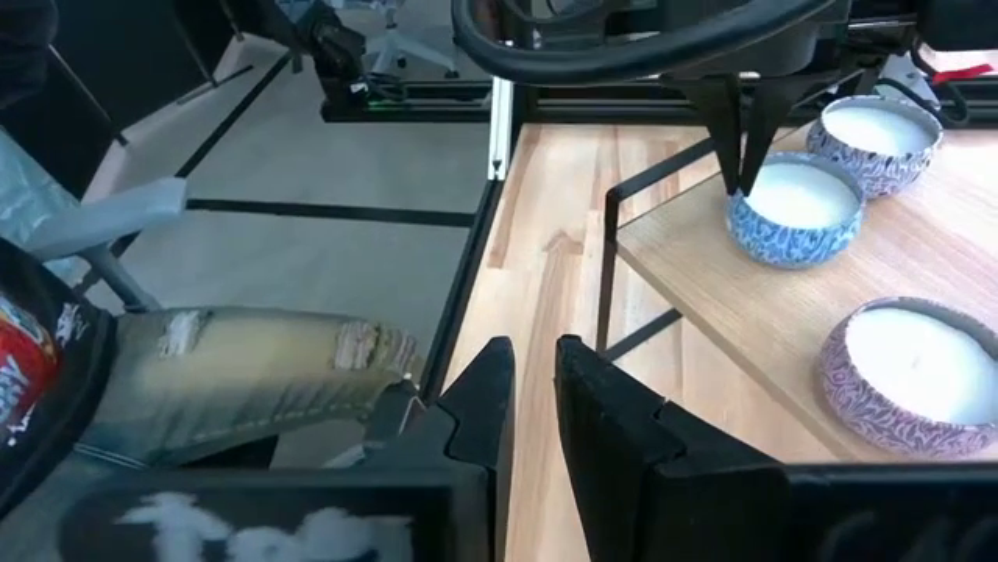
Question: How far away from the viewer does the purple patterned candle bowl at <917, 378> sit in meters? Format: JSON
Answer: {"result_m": 0.194}

